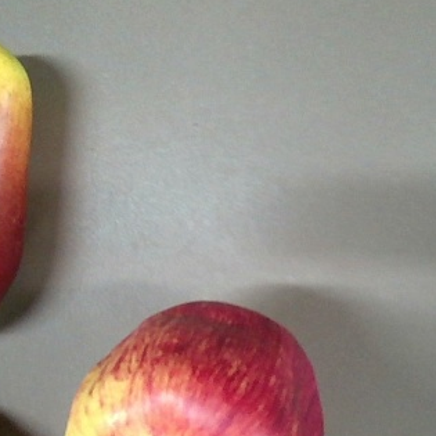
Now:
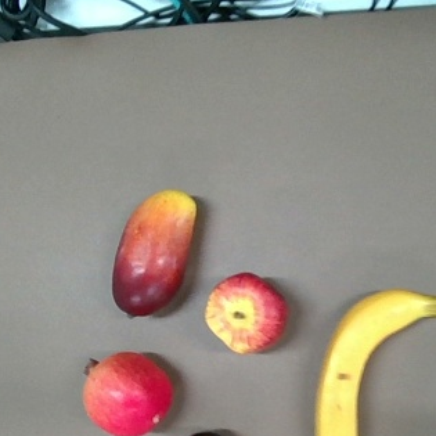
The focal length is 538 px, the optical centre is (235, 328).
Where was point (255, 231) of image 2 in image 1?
[181, 141]
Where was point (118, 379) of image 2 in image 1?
out of view
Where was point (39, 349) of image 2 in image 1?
out of view
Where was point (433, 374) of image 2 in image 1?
out of view
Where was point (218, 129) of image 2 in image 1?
out of view
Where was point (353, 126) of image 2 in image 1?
out of view
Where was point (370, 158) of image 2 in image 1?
out of view
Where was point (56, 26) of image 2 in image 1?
out of view
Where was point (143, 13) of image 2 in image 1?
out of view
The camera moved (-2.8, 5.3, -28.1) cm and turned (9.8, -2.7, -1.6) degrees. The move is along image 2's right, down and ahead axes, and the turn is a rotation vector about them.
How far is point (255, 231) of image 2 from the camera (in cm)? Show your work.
In image 1: (181, 141)
Lens distortion: small
Without the rotation = (181, 141) rotated by (-9.8, 2.7, 1.6) degrees = (212, 239)
Disparity in x = 212 − 255 = -43 px
Pixels from centre = 212 − 235 = -23 px
Depth = (focal length × move right − pixels from centre × move ahead) ÷ disparity = (538 × (-2.8) − (-23) × (-28.1)) ÷ (-43) = (-1506.4 − 646.3) ÷ (-43) = -2152.7 ÷ (-43) = 50.1 cm
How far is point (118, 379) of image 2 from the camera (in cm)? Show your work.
In image 1: out of view, so can't triangulate
Estimated depth ≈ 47.0 cm
